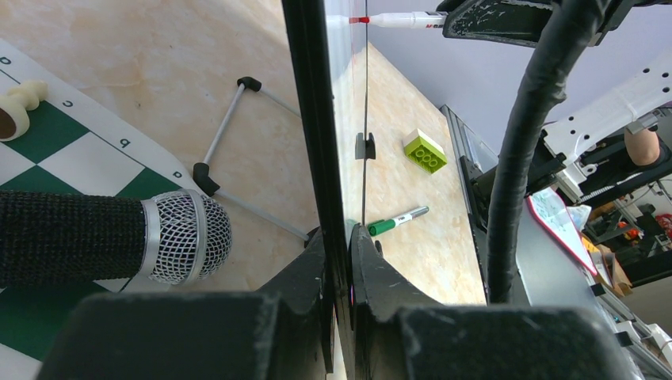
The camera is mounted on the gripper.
Operator: For moving the pawn to the microphone, state the direction in the image: up or down.
[A] up
[B] down
Robot: B
Operator: Considering only horizontal position, should the microphone be moved right or left to be centred in the frame?
[A] left
[B] right
Robot: B
Operator: Move the pawn, not the camera: which way, horizontally, gets it centred in the image?
[A] right
[B] left
Robot: A
